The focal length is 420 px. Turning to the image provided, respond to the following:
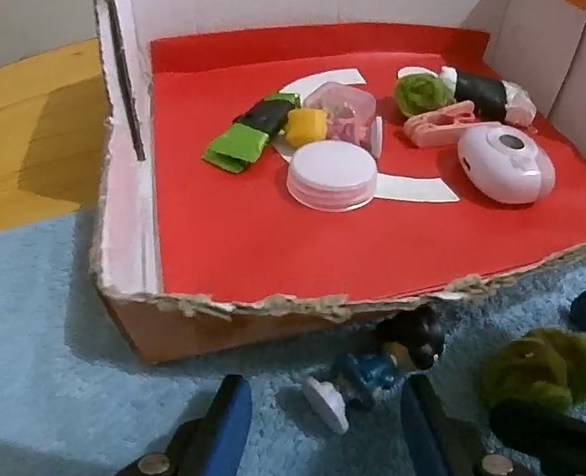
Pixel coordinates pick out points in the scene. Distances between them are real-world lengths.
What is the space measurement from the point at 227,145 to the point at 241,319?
112mm

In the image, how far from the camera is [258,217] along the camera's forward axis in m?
0.17

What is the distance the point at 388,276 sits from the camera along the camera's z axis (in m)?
0.15

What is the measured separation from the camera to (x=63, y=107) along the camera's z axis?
9.87 inches

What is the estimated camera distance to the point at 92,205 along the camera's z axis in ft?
0.62

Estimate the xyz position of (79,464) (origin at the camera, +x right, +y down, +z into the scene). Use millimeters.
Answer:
(-70, 70, 107)

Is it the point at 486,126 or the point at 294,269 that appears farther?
the point at 486,126

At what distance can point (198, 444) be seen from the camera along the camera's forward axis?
8.2cm

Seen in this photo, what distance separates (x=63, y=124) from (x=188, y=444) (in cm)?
23.2

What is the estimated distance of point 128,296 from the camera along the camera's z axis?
3.83 inches

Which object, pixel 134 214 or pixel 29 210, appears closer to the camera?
pixel 134 214

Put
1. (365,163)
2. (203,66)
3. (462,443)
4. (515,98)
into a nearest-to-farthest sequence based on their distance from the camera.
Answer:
(462,443)
(365,163)
(515,98)
(203,66)

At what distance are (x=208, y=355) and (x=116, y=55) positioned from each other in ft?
0.42

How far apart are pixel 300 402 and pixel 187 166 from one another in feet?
0.40

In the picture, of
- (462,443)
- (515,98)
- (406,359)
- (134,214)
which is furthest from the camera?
(515,98)

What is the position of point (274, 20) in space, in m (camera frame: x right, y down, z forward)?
(-0.015, -0.143, 0.248)

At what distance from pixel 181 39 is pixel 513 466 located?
0.881 feet

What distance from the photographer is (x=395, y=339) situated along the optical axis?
0.13 metres

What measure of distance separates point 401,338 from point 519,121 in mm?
183

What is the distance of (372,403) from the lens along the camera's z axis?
0.378 ft

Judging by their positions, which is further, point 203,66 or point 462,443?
point 203,66

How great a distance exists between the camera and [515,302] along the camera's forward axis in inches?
6.03

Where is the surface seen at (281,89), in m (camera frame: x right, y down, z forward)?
(-0.008, -0.090, 0.245)
